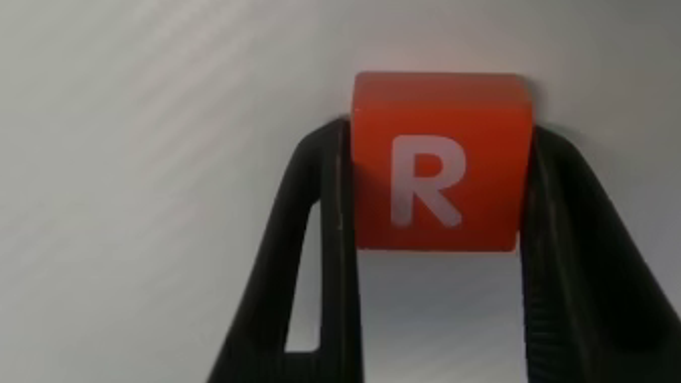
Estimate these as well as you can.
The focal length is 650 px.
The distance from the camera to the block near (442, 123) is 10cm.
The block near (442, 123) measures 3cm across.
